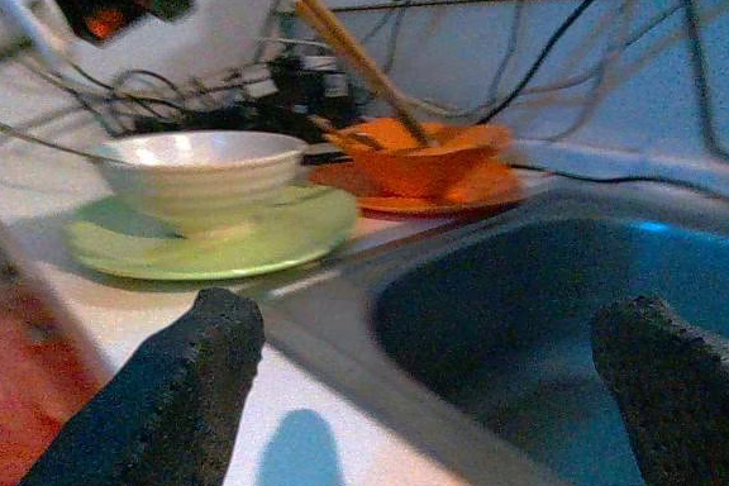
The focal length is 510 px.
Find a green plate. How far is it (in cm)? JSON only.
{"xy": [308, 222], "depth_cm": 41.3}
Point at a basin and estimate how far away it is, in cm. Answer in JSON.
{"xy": [513, 377], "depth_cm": 49.5}
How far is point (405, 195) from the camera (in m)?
0.513
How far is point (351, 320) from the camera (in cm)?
29.4
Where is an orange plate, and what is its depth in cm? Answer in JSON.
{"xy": [506, 191], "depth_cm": 51.4}
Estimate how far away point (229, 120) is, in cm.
65.4
